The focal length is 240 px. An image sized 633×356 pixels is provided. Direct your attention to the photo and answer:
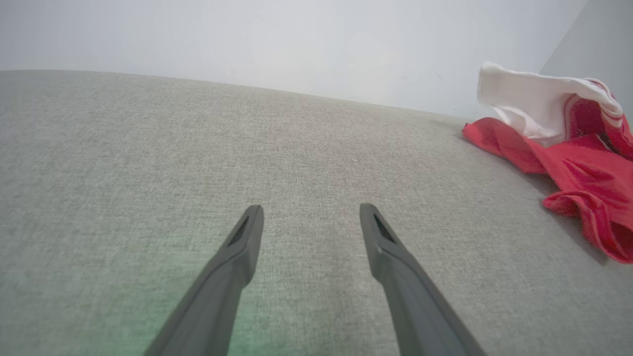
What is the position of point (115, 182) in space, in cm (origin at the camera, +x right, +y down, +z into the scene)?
(-12.0, 0.7, 14.3)

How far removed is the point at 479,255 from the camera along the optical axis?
147mm

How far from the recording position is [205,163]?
0.167m

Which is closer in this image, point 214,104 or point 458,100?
point 214,104

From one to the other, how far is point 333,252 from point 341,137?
122 millimetres

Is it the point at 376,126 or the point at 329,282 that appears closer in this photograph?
the point at 329,282

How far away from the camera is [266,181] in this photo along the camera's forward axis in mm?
163

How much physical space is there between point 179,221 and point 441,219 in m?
0.163

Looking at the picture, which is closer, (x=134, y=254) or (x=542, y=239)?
(x=134, y=254)

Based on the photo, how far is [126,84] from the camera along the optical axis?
244 millimetres

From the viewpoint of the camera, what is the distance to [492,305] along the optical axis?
0.410 ft

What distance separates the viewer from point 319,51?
0.407 m

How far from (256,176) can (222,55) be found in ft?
1.045

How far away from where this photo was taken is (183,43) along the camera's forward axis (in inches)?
14.63

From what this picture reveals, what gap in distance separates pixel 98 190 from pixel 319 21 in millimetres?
371

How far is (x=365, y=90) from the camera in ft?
1.533

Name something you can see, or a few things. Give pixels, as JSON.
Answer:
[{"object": "garment", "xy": [568, 163]}]

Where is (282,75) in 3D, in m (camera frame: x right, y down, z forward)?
(-0.057, -0.168, 0.427)
